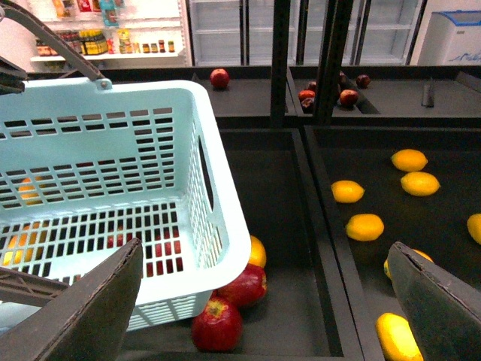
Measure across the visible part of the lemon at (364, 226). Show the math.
Real size ≈ 6.1 cm
Opposite edges: (364, 213), (364, 241)
Apparent size = 241 - 213 = 28 px
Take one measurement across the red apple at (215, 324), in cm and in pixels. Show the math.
Real size ≈ 7.6 cm
Opposite edges: (192, 324), (242, 324)
Apparent size = 242 - 192 = 50 px
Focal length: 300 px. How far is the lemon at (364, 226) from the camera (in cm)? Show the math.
Distance = focal length · real size / apparent size = 300 · 6.1 / 28 = 65.4 cm
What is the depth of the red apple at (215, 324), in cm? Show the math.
Distance = focal length · real size / apparent size = 300 · 7.6 / 50 = 45.6 cm
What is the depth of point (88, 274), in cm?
7.7
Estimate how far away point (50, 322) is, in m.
0.064
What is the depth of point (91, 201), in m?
0.464
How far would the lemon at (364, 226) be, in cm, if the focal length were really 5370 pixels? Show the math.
Distance = focal length · real size / apparent size = 5370 · 6.1 / 28 = 1169.9 cm
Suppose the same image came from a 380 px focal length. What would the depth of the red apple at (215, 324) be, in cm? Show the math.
Distance = focal length · real size / apparent size = 380 · 7.6 / 50 = 57.8 cm
